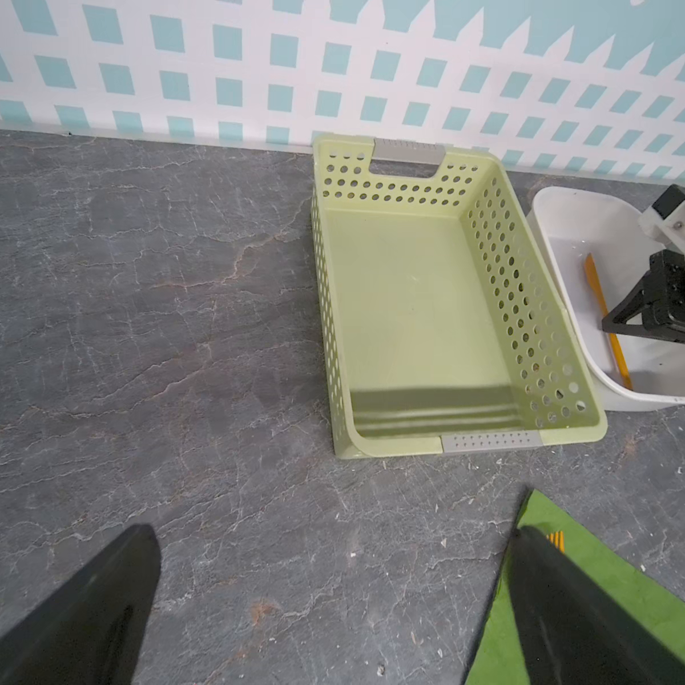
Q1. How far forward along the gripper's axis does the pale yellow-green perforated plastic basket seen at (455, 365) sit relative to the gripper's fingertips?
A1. Close to 26.9 cm.

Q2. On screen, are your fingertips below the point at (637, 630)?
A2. No.

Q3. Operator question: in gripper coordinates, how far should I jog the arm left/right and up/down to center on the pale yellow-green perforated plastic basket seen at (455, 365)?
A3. Go 13.0 cm to the right and 11.5 cm down.

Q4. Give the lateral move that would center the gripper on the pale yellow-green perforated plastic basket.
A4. Around 13.0 cm to the right.

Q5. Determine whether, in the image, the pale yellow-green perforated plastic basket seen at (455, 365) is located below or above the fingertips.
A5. In the image, the pale yellow-green perforated plastic basket seen at (455, 365) is above the fingertips.

